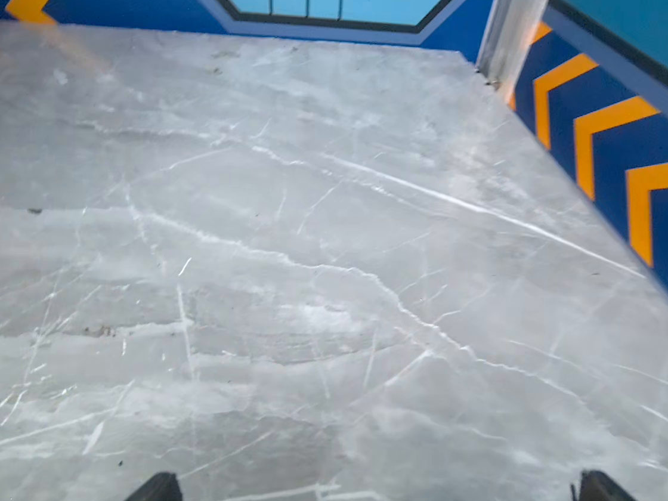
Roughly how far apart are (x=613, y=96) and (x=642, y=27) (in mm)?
52

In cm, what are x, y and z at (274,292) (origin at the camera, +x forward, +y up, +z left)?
(21.1, -2.1, 2.9)

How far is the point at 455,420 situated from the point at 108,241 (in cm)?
19.5

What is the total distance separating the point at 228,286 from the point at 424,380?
108 millimetres

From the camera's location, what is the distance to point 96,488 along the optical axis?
149mm

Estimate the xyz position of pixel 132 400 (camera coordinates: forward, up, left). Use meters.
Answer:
(0.171, -0.057, 0.080)

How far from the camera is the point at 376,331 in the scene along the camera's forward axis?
0.654ft

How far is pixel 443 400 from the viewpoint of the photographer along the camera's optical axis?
0.578ft

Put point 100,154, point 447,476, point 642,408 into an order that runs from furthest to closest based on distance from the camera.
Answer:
1. point 100,154
2. point 642,408
3. point 447,476

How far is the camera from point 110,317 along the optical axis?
0.197 metres

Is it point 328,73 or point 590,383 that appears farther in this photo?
point 328,73

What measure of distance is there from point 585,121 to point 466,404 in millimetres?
328

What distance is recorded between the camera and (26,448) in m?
0.158

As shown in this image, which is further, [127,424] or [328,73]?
[328,73]

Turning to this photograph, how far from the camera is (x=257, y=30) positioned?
0.443 meters

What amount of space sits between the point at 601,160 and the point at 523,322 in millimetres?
238

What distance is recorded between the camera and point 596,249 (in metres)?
0.252

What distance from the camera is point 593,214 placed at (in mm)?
278

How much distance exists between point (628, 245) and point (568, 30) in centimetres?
21.5

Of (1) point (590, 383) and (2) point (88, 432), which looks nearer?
(2) point (88, 432)

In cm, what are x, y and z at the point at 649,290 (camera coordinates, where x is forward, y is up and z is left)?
(23.1, -2.3, -19.9)

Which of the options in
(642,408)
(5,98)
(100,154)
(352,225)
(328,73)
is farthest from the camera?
(328,73)

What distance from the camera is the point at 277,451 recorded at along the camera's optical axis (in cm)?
15.9
